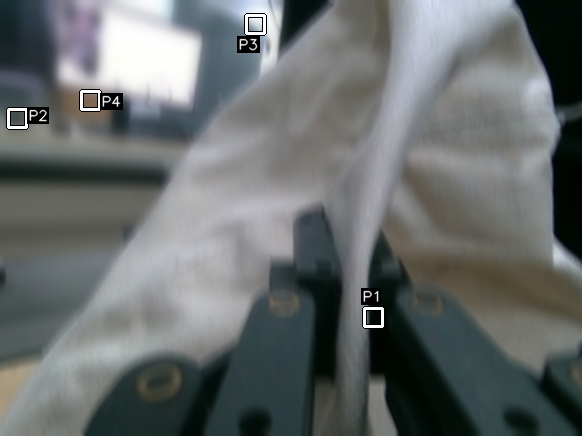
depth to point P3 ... 14.7 ft
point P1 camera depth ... 0.3 ft
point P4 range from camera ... 6.6 ft
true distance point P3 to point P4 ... 9.8 ft
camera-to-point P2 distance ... 4.5 ft
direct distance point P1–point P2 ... 5.5 ft
